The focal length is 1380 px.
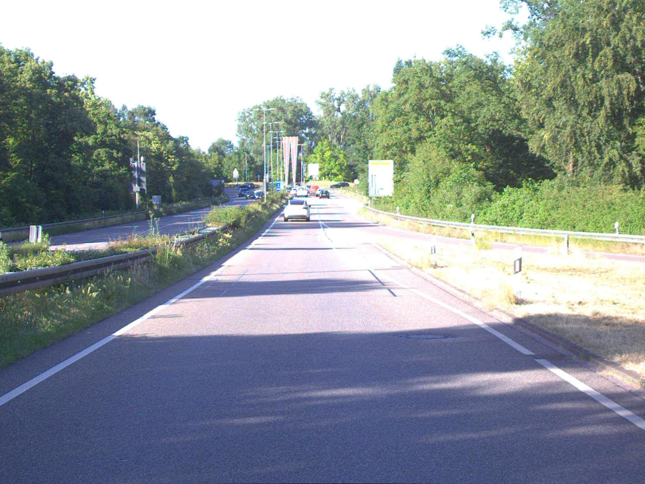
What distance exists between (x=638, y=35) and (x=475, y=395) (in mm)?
63627

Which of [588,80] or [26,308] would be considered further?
[588,80]

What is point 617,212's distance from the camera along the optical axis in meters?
64.3

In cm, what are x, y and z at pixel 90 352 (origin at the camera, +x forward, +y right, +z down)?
(1562, -262, 124)

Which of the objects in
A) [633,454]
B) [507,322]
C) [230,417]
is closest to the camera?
[633,454]

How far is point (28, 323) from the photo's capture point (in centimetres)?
1738

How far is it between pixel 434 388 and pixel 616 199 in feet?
175

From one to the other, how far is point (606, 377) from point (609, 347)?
1984 millimetres

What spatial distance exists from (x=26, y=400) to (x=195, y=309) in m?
11.4

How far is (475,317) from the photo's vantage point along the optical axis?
2146 cm

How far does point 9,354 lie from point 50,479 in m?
6.64

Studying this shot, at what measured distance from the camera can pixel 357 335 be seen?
18.0 m

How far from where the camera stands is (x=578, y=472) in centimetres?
849

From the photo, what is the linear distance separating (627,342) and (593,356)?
4.95 feet

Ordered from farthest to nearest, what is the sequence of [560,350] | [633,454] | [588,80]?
[588,80]
[560,350]
[633,454]

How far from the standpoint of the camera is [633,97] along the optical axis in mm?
72538

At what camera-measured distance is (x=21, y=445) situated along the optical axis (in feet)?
30.7

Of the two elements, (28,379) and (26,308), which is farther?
(26,308)

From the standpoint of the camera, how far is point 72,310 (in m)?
20.4

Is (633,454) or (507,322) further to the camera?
(507,322)

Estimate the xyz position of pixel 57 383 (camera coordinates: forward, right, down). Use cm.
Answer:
(1278, -245, 130)

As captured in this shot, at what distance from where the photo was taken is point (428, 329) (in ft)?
62.4

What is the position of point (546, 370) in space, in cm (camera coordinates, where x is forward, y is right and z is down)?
(1412, 229, 131)
